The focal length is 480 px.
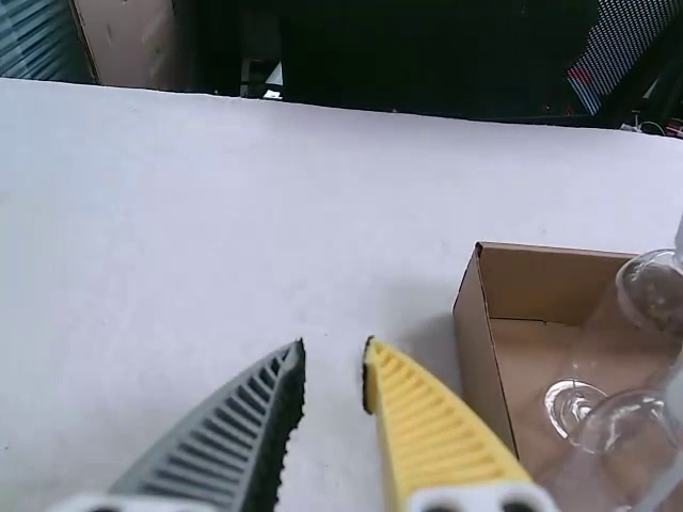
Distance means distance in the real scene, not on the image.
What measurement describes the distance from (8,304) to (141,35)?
1435mm

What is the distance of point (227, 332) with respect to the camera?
0.253 metres

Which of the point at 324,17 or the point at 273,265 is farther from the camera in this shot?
the point at 324,17

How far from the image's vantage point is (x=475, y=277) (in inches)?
9.23

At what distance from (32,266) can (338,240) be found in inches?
7.01

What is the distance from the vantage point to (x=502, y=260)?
244 mm

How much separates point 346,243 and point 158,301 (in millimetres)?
117

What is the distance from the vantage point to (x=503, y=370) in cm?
24.8

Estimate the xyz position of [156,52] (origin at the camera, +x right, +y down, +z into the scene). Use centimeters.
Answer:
(-59.0, -64.4, 152.4)

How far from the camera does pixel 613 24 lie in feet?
1.764

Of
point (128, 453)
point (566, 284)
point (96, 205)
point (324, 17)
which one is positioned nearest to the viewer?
point (128, 453)

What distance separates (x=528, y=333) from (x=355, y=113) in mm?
259

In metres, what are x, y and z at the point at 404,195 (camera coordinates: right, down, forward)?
(0.045, -0.045, 0.351)

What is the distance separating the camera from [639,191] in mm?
369

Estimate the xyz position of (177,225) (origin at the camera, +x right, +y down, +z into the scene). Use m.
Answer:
(-0.106, -0.020, 0.309)

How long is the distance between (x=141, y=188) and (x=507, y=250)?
9.65 inches

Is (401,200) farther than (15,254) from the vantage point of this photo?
Yes

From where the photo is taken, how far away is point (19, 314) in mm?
250

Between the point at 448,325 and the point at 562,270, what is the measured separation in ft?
0.214

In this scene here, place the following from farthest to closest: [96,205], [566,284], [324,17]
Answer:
[324,17]
[96,205]
[566,284]

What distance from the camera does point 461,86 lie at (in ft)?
1.902

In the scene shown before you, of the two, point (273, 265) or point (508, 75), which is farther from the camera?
point (508, 75)

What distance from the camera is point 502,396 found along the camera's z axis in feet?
0.601
